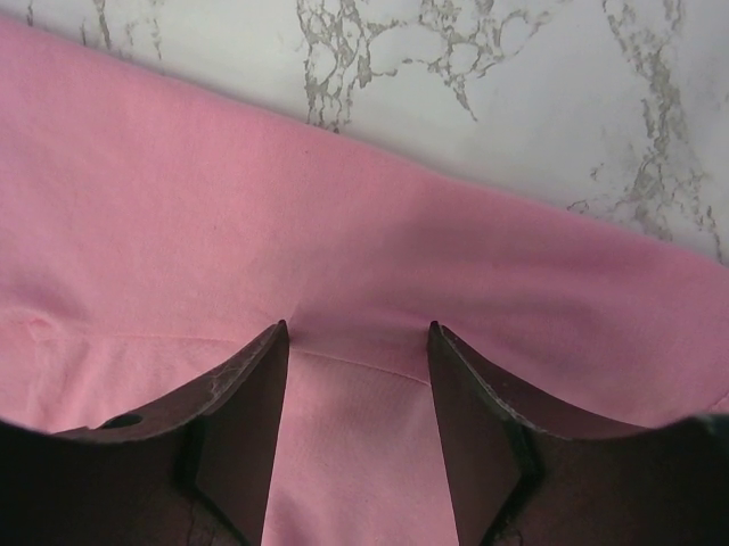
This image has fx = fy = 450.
Seen from the camera, the point at (x=215, y=432) lies at a depth of 7.8 cm.
The distance of the point at (x=567, y=41) from the point at (x=264, y=443) is about 14.4 cm.
Of the point at (x=194, y=238) and the point at (x=264, y=443), the lower depth value goes to the point at (x=264, y=443).
